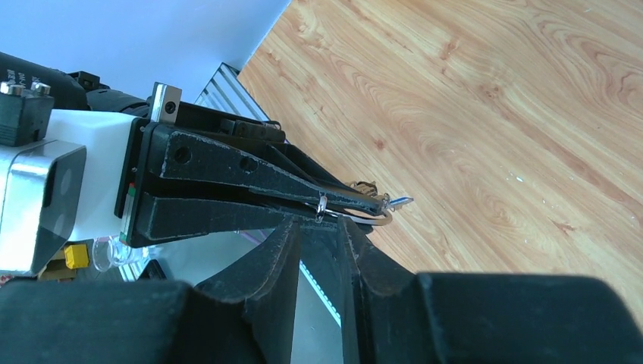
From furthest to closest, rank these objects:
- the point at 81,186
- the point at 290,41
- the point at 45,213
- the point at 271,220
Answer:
the point at 290,41
the point at 271,220
the point at 81,186
the point at 45,213

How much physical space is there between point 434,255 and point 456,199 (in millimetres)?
86

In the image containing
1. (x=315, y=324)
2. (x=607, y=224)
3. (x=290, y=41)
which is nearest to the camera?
(x=607, y=224)

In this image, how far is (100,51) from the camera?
554 millimetres

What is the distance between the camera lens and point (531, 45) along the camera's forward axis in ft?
1.38

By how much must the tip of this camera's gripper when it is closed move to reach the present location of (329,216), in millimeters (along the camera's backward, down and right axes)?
(-39, 3, 12)

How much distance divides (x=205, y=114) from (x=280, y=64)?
19.53 inches

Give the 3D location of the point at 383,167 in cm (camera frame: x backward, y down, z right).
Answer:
(-51.3, -1.9, 10.3)

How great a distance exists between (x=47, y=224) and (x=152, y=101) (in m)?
0.07

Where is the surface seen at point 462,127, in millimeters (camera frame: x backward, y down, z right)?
(-457, -75, 204)

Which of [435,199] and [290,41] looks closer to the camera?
[435,199]

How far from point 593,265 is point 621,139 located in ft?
0.49

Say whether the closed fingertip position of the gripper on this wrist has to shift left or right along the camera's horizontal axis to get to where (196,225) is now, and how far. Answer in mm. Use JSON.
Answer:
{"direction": "left", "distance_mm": 54}

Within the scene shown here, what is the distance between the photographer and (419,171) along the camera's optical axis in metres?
0.48

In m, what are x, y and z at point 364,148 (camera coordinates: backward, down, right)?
(-0.532, -0.052, 0.075)

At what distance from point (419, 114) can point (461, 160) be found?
0.09 meters

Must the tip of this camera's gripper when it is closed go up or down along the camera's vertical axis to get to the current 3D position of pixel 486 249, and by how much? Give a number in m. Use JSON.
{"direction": "down", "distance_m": 0.074}

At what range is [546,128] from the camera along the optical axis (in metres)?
0.41

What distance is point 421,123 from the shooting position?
48.8cm

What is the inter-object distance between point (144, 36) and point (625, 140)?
726 mm

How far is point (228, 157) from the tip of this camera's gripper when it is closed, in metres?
0.05

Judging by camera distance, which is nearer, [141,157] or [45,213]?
[45,213]

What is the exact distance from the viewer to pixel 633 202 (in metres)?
0.36

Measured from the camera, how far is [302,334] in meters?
0.56

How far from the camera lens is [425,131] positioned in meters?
0.48

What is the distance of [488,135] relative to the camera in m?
0.44
